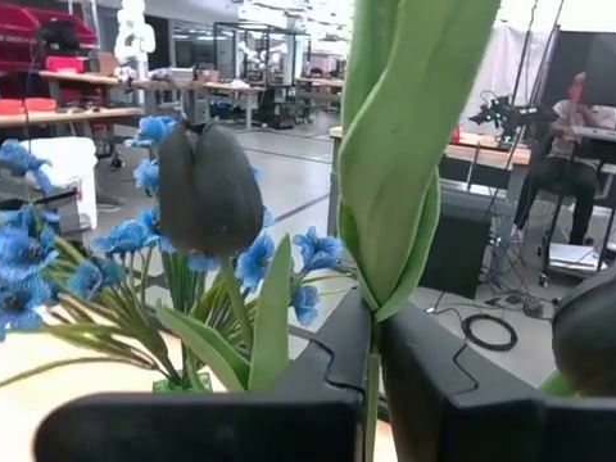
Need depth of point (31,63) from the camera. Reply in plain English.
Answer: About 3.86 metres.
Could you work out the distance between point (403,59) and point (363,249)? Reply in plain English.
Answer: Looks like 0.04 metres.
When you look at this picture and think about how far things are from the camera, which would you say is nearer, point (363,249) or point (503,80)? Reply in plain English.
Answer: That would be point (363,249).
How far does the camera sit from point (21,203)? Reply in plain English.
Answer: Roughly 2.05 metres.
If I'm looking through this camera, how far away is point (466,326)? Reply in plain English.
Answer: Point (466,326) sits about 2.08 metres away.
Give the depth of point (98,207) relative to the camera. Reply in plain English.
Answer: 3.49 metres or so.
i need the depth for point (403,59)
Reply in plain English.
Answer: 0.08 metres, roughly.
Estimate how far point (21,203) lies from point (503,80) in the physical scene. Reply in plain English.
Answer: Around 3.22 metres, point to point.
